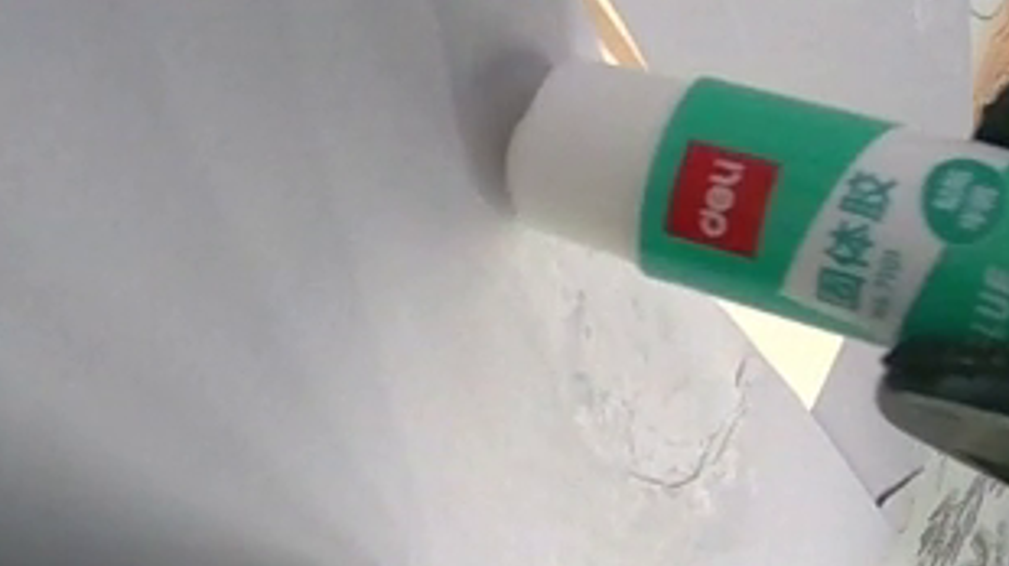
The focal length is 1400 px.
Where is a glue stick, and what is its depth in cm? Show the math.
Position in the image: (880, 232)
Edge pixels: (934, 335), (980, 145)
Size in pixels = sqrt((980 - 934)**2 + (335 - 145)**2) = 195 px
Physical size ~ 1.6 cm
Depth = focal length * physical size / size in pixels = 1400 * 1.6 / 195 = 11.5 cm
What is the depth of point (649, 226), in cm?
12.9
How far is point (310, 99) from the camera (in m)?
0.12
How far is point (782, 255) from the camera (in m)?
0.12
